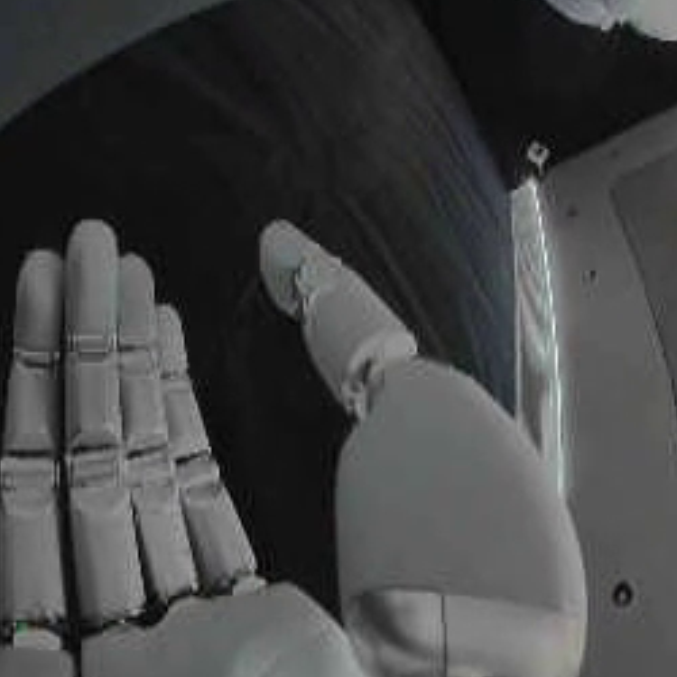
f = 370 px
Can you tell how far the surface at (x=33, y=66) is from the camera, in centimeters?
Approx. 17.9 cm.

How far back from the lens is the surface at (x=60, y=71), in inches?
Approx. 8.4 in.

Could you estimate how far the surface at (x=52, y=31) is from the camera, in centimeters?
Approx. 17.3 cm.

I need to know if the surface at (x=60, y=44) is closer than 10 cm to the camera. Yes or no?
No.

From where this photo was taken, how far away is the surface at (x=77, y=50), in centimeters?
Approx. 21.5 cm.

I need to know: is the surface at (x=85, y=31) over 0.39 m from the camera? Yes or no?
No.

